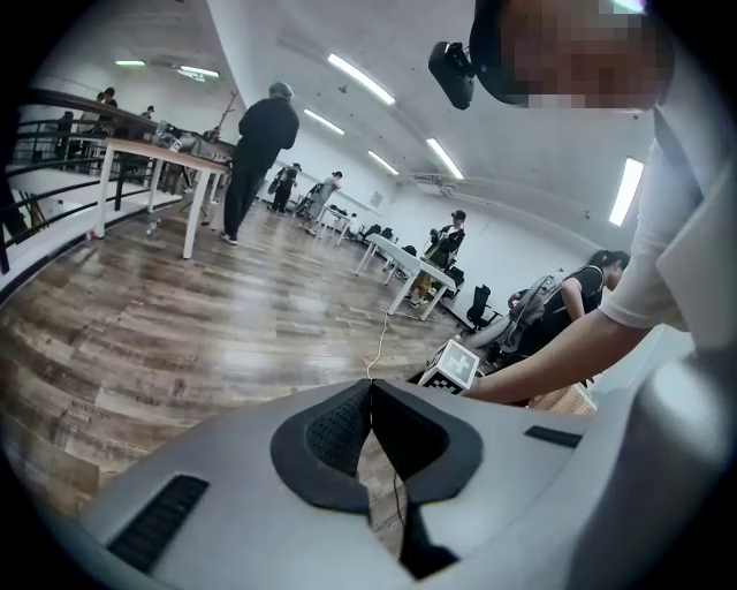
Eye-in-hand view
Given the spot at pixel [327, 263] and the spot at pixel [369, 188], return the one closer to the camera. the spot at pixel [327, 263]
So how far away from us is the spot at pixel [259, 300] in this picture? ~3.8 ft
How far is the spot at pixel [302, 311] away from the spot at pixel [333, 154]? ~21.2 ft
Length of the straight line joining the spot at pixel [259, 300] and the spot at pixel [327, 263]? ~5.6 ft
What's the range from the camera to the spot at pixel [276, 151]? ~4.4 ft
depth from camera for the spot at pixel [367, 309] ~6.6 ft
